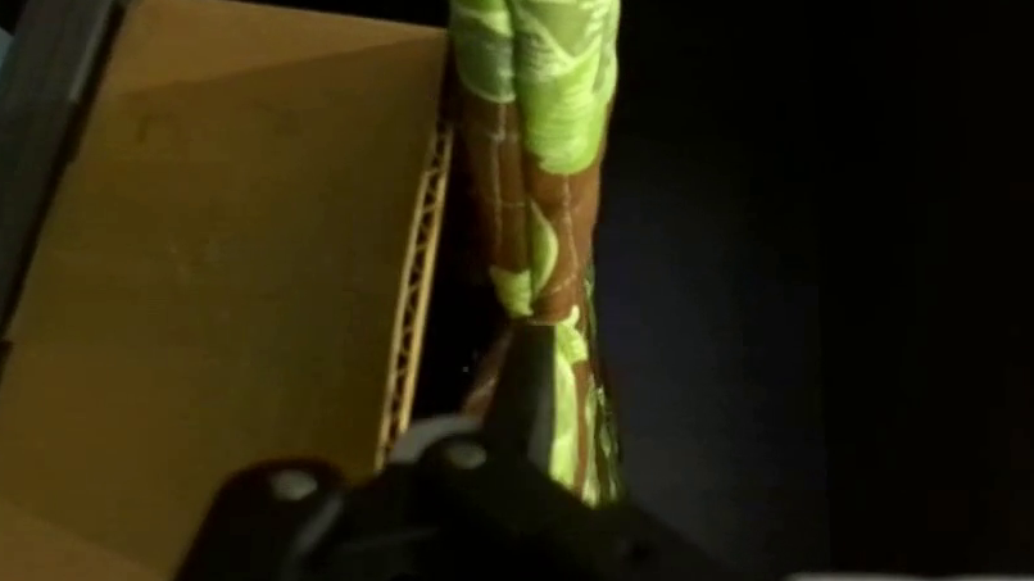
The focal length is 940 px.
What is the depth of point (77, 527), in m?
0.233
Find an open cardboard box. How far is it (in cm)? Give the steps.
Pixel: (204, 281)
Edges: (19, 294), (407, 414)
Span in the image = √((407 - 19)² + (414 - 294)²) = 406 px
True span ≈ 11.3 cm
Depth = focal length × true span / span in the image = 940 × 11.3 / 406 = 26.2 cm
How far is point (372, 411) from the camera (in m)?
0.239
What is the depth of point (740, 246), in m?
0.716
